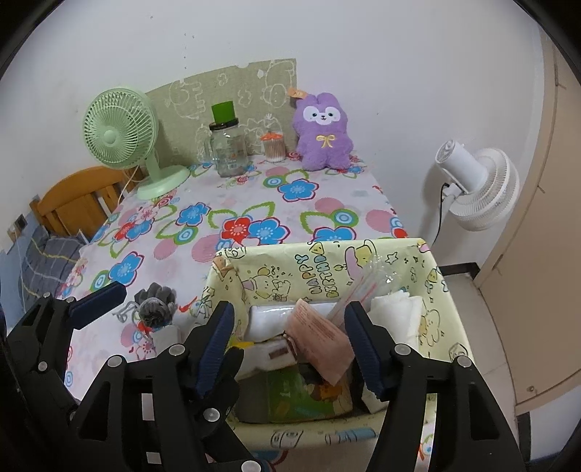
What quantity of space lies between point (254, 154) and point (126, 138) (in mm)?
374

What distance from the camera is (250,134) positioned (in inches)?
22.88

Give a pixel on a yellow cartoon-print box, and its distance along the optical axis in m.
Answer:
(326, 260), 0.197 m

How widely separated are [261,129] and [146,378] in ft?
2.112

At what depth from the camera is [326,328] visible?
0.180 m

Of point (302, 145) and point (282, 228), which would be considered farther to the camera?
point (302, 145)

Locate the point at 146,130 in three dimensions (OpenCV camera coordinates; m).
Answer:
(-0.313, -0.261, 0.370)

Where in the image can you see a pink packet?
(321, 339)

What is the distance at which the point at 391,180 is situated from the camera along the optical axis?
67.7cm

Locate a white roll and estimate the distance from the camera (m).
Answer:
(268,316), 0.240 m

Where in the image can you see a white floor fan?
(479, 185)

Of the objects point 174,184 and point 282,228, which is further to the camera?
point 174,184

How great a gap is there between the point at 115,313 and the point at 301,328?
0.949 ft

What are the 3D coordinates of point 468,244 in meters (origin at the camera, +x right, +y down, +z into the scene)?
(0.938, -0.024, 0.893)

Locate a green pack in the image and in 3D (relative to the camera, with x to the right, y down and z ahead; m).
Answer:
[301, 395], at (0.010, 0.122, 0.156)

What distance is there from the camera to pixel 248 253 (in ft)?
0.627

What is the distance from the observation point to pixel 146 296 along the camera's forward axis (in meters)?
0.246

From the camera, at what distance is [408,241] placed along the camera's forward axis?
18.6 centimetres

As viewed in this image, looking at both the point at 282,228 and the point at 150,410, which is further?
the point at 282,228

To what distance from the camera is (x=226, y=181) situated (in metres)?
0.510

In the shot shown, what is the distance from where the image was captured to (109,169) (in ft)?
1.860

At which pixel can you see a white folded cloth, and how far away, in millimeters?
(399, 312), 139 millimeters

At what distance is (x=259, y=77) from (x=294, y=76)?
0.303 ft
